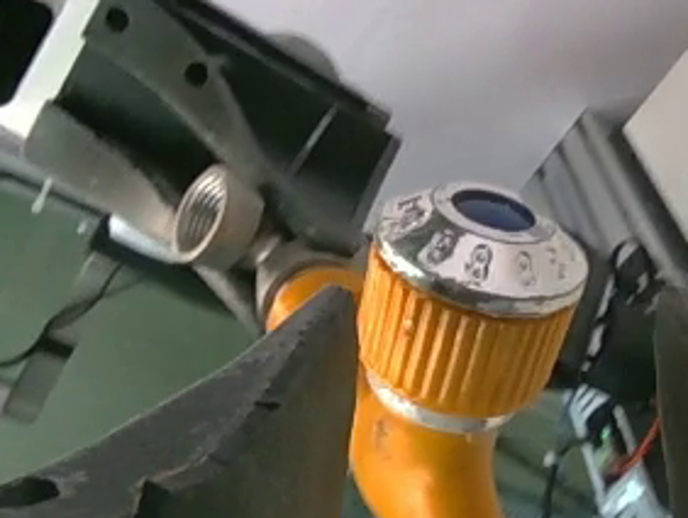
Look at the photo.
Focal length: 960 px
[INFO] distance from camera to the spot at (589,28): 818 millimeters
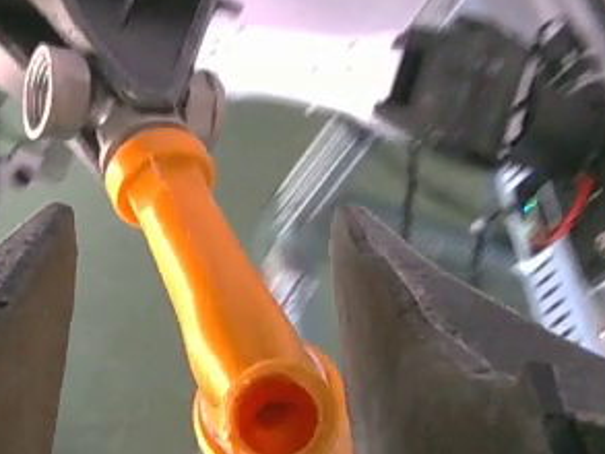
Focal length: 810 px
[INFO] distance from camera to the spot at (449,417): 84 millimeters
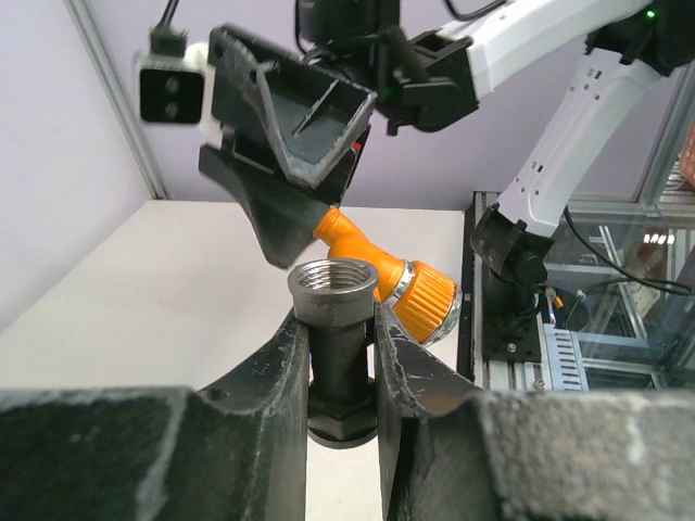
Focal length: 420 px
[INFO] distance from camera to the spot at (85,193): 806 millimeters
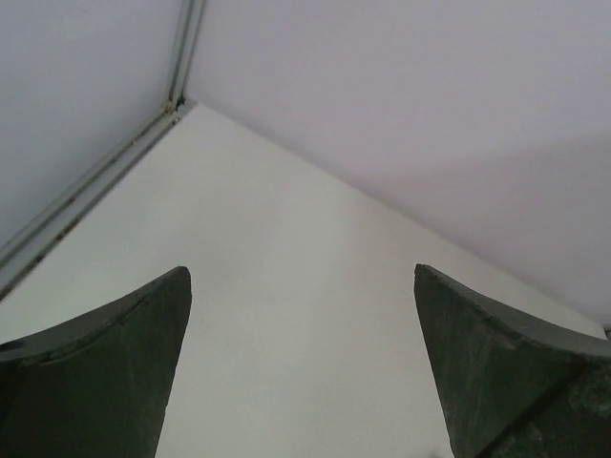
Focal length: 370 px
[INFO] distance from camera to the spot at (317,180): 767 millimeters
